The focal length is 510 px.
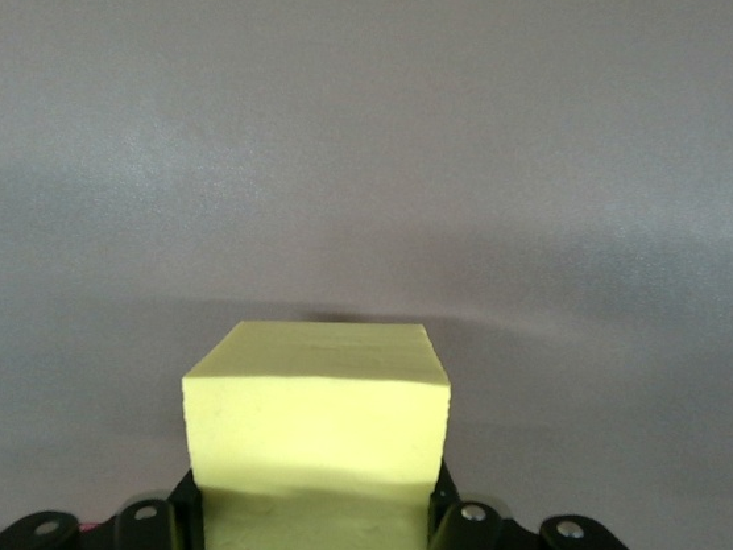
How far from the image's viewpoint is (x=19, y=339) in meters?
0.226

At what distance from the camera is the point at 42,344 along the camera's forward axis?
0.741 ft

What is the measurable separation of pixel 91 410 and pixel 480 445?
17.7 centimetres

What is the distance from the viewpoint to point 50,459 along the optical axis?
0.232 metres

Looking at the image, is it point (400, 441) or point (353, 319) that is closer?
point (400, 441)

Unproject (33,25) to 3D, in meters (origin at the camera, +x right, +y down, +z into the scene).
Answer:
(-0.139, -0.104, 0.211)

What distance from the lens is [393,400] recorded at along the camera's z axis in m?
0.119

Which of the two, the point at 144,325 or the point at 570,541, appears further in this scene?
the point at 144,325

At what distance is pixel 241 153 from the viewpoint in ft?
0.703

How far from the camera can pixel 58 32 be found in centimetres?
21.1

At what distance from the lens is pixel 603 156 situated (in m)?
0.210

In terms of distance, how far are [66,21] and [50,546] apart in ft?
0.672

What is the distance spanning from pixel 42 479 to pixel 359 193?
0.199 m

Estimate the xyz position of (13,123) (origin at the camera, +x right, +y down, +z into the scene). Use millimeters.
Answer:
(-151, -65, 215)

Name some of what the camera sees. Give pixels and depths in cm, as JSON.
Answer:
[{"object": "yellow block", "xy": [314, 409], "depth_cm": 11.8}]

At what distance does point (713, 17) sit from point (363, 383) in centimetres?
20.4

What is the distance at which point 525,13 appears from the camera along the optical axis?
20.5cm

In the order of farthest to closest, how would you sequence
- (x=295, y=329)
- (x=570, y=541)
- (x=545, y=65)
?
1. (x=545, y=65)
2. (x=295, y=329)
3. (x=570, y=541)
